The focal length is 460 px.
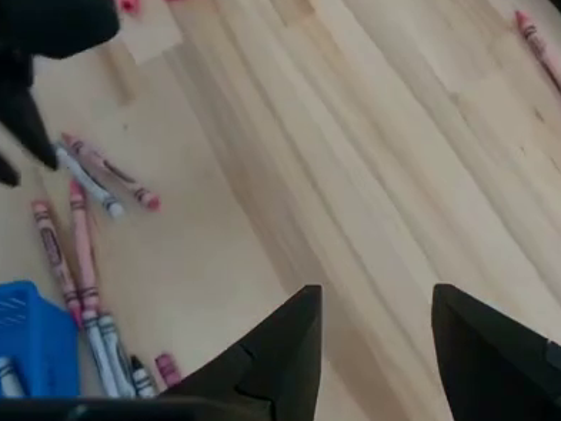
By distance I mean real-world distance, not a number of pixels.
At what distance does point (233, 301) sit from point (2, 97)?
0.16 meters

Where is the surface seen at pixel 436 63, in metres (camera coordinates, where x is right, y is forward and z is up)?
(0.114, 0.330, 0.107)

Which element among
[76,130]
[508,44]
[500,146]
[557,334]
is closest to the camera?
[557,334]

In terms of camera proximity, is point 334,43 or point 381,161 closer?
point 381,161

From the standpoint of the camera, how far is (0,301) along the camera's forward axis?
0.889 ft

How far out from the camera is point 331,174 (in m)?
0.32

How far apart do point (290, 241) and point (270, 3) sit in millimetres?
191

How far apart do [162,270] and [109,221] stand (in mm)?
52

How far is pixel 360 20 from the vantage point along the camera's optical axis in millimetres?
349

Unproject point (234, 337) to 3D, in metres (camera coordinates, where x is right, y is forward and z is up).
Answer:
(-0.028, 0.294, -0.080)

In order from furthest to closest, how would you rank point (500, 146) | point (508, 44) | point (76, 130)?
point (76, 130), point (508, 44), point (500, 146)

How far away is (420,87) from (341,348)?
19.0 centimetres

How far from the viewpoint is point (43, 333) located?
0.852 feet

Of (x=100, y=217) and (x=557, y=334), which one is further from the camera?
(x=100, y=217)

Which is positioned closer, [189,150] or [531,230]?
[531,230]

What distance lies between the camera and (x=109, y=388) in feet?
0.95

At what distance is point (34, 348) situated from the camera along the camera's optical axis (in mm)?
252

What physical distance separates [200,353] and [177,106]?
0.574ft

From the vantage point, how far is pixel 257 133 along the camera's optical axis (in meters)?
0.33

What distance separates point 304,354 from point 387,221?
0.24m

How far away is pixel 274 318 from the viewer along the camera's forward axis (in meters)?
0.09

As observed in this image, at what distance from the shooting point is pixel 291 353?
0.229 ft

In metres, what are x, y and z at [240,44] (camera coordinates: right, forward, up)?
(-0.029, 0.358, 0.124)
